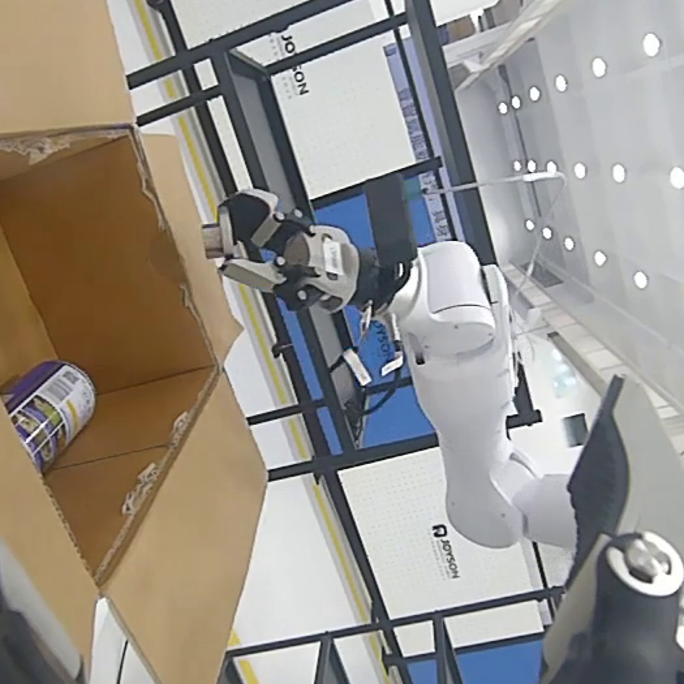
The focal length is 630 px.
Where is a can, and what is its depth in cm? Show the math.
Position in the image: (51, 401)
Endpoints: (24, 373), (74, 437)
Size in the image = √((74 − 24)² + (437 − 373)²) = 81 px
True size ≈ 6.4 cm
Distance from the camera = focal length × true size / size in the image = 630 × 6.4 / 81 = 49.8 cm
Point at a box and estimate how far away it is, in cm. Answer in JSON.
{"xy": [11, 229], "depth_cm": 56.2}
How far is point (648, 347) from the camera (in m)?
5.834
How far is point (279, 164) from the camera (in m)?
1.231
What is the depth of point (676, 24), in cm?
462.9
